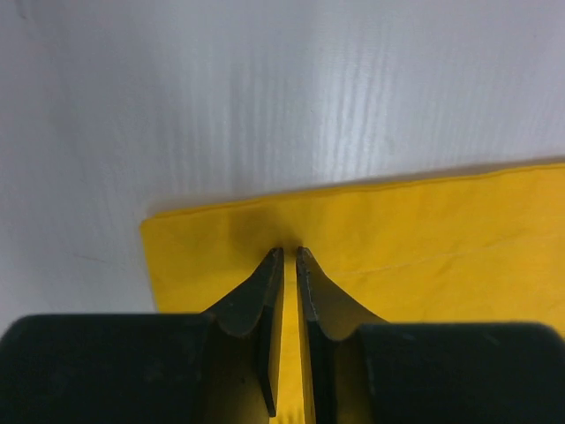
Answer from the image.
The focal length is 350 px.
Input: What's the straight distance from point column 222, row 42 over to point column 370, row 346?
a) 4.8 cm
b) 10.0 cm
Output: b) 10.0 cm
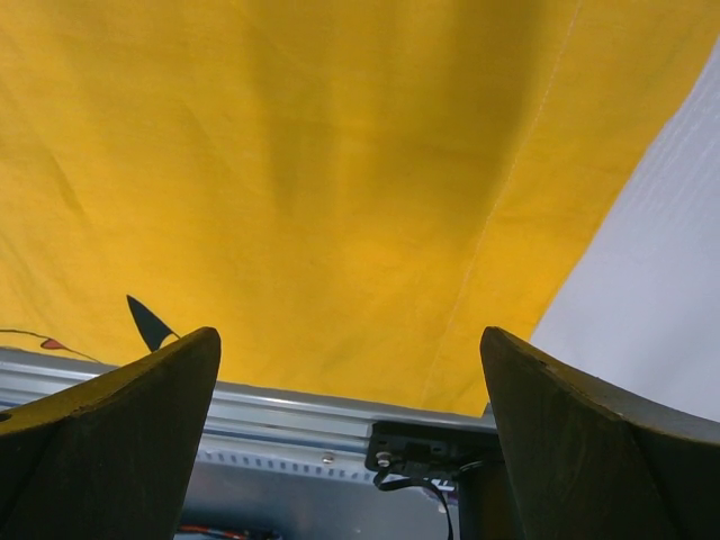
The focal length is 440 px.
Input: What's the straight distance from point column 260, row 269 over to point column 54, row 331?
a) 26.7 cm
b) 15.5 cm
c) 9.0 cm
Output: b) 15.5 cm
